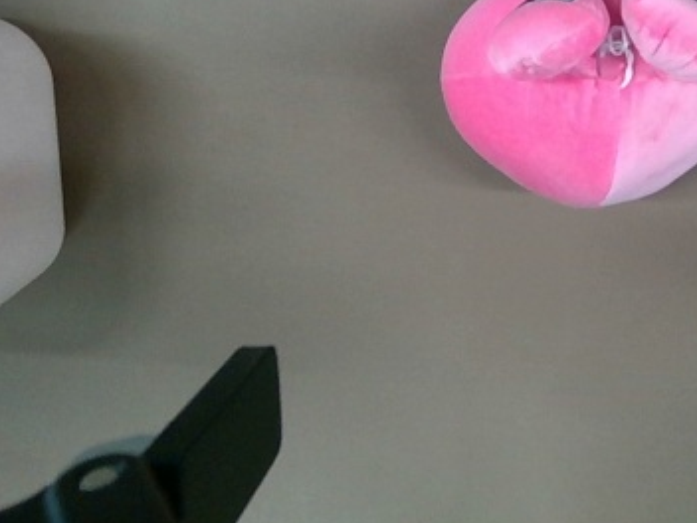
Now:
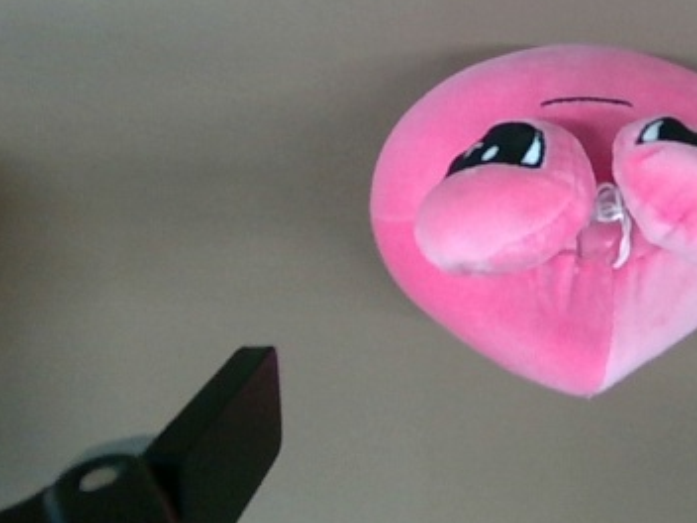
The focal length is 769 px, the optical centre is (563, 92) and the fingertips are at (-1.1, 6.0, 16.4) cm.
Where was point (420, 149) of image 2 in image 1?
[482, 21]
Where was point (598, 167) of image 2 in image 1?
[611, 13]
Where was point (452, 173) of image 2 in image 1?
[515, 9]
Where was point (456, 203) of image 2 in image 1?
[519, 20]
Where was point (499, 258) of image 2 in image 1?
[547, 54]
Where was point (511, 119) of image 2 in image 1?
out of view
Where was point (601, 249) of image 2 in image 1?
[613, 74]
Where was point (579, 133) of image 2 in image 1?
out of view
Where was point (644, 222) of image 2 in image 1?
[641, 43]
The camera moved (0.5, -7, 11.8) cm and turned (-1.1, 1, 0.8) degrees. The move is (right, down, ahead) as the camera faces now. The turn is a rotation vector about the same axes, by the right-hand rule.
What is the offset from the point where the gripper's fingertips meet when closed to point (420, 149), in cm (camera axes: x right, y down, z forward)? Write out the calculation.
Same point in image 1: (482, 21)
Lens distortion: small
Without the rotation = (482, 21) rotated by (1.1, -1, -0.8) degrees = (467, 7)
Parallax in y = 7 − 149 = -142 px
Pixels from centre = 7 − 92 = -85 px
Depth = (focal length × move down − pixels from centre × move ahead) ÷ parallax = (769 × (-7) − (-85) × 11.8) ÷ (-142) = (-5383 − (-1003)) ÷ (-142) = -4380 ÷ (-142) = 30.8 cm
Right of the camera = (x − centre x) × depth ÷ focal length = (420 − 563) × 30.8 ÷ 769 = -5.7 cm
Down from the camera = (y − centre y) × depth ÷ focal length = (149 − 92) × 30.8 ÷ 769 = 2.3 cm
From the fingertips = (right, down, depth) − fingertips = (-5.7, 2.3, 30.8) − (-1.1, 6.0, 16.4) = (-4.6, -3.7, 14.4) cm
Between the fingers? no
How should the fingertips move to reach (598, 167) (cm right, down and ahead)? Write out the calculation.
Same point in image 1: (611, 13)
Lens distortion: small
Without the rotation = (611, 13) rotated by (1.1, -1, -0.8) degrees = (596, -2)
Parallax in y = -2 − 167 = -169 px
Pixels from centre = -2 − 92 = -94 px
Depth = (focal length × move down − pixels from centre × move ahead) ÷ parallax = (769 × (-7) − (-94) × 11.8) ÷ (-169) = (-5383 − (-1109.2)) ÷ (-169) = -4273.8 ÷ (-169) = 25.3 cm
Right of the camera = (x − centre x) × depth ÷ focal length = (598 − 563) × 25.3 ÷ 769 = 1.2 cm
Down from the camera = (y − centre y) × depth ÷ focal length = (167 − 92) × 25.3 ÷ 769 = 2.5 cm
From the fingertips = (right, down, depth) − fingertips = (1.2, 2.5, 25.3) − (-1.1, 6.0, 16.4) = (2.3, -3.5, 8.9) cm
Between the fingers? no
